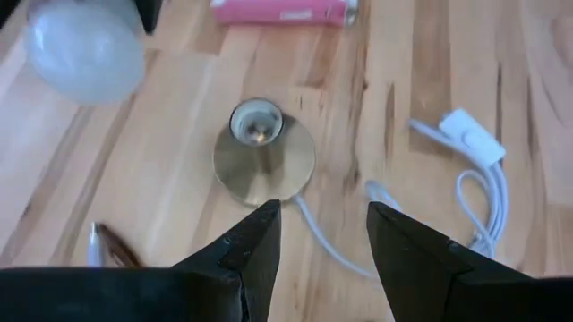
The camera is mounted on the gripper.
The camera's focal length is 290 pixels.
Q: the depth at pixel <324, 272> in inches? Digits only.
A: 9.8
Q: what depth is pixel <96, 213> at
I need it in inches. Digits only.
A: 10.6
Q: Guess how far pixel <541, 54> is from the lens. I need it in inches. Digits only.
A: 13.2
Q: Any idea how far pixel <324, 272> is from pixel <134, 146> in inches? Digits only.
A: 8.7
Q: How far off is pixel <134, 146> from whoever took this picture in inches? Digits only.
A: 11.5
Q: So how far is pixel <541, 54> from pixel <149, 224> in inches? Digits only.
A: 18.3
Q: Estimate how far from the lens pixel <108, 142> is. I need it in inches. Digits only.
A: 11.6
